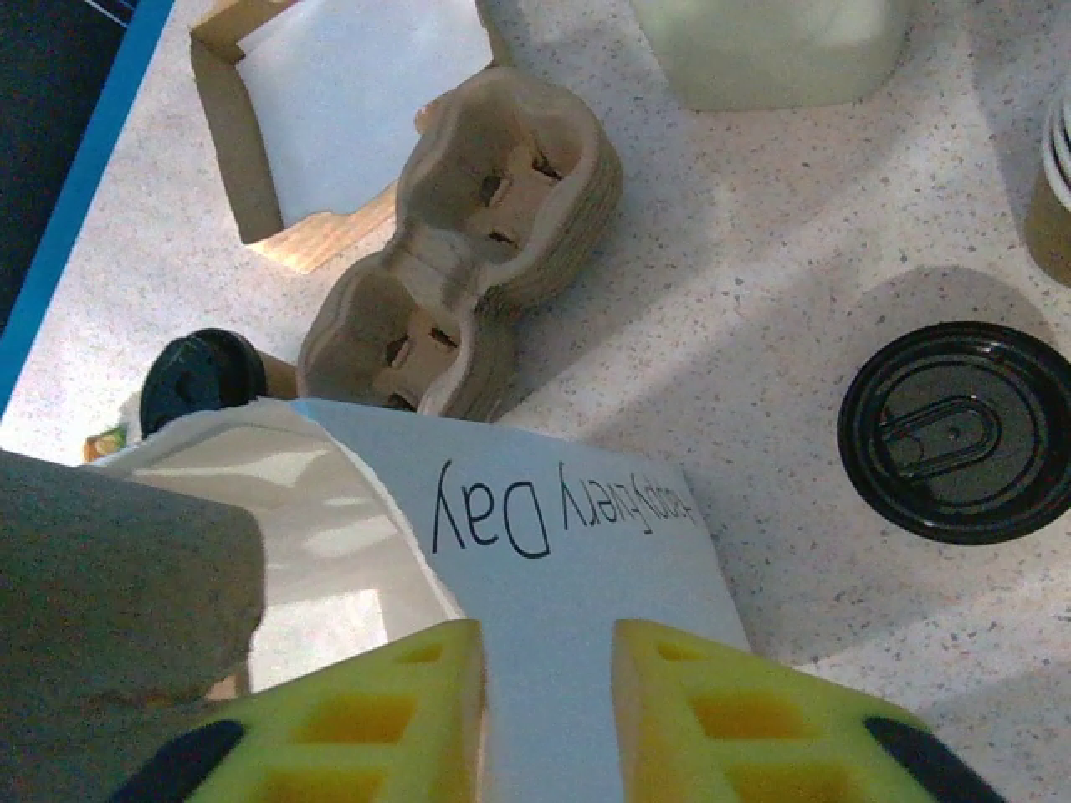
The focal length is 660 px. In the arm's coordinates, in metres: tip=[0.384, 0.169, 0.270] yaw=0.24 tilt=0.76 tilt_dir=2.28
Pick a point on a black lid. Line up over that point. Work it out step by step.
Black lid: pixel (958, 427)
Where the gripper would land: (753, 571)
Error right in the image: about 0.091 m
Error up in the image: about 0.061 m
Image right, in the arm's axes = (cos(yaw), sin(yaw)) = (cos(0.24), sin(0.24)) = (0.971, 0.238)
Image up, in the arm's axes = (-sin(yaw), cos(yaw)) = (-0.238, 0.971)
Move = error right * image right + error up * image up = 0.091 * (0.971, 0.238) + 0.061 * (-0.238, 0.971) = (0.074, 0.081) m
Target = tip + move = (0.384, 0.169) + (0.074, 0.081) = (0.458, 0.250) m
Distance to move = sqrt(0.074^2 + 0.081^2) = 0.110 m
Already lined up (within 0.02 m)? 0.110 >= 0.02, so no
